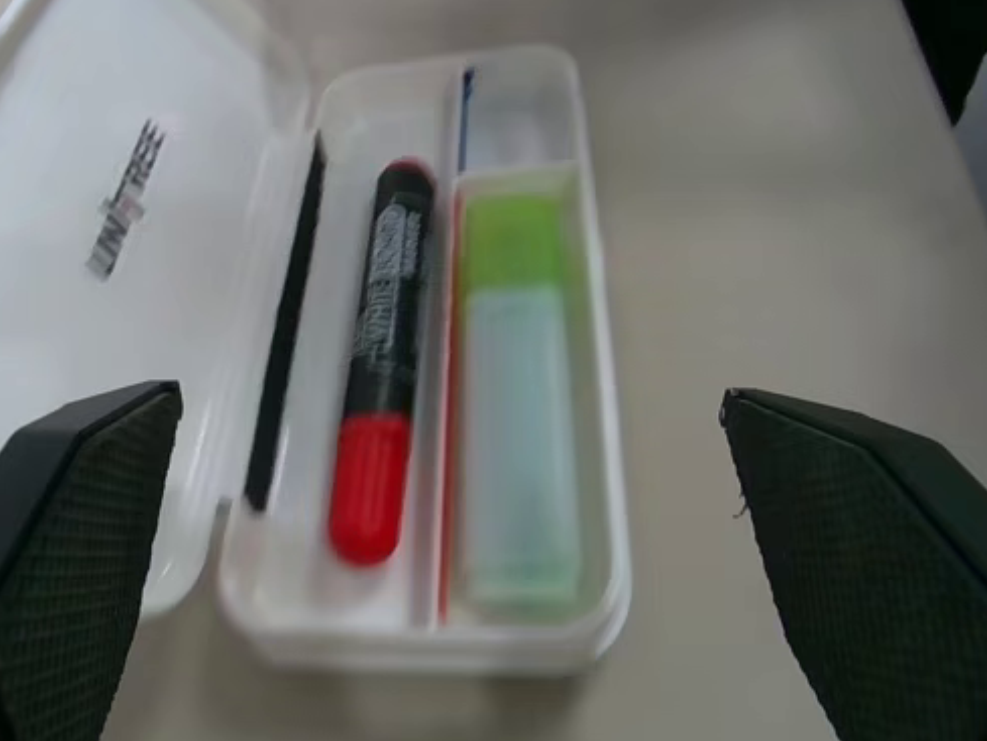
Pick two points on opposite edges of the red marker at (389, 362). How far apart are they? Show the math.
Real size ≈ 1.7 cm
Edge pixels: (351, 359), (417, 365)
Apparent size = √((417 − 351)² + (365 − 359)²) = 66 px
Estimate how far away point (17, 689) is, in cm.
6.0
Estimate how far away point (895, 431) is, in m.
0.077
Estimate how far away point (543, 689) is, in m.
0.160
